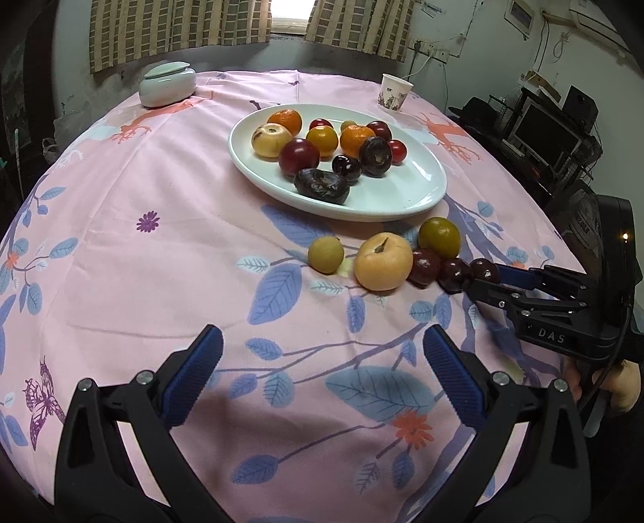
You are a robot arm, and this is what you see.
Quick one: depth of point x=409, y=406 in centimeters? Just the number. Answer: 12.5
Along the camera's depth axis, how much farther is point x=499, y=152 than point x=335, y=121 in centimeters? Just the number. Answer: 52.5
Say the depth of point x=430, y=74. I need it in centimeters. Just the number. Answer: 98.1
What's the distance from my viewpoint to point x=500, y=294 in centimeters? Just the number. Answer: 15.5
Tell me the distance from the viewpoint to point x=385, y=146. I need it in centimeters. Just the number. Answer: 25.2
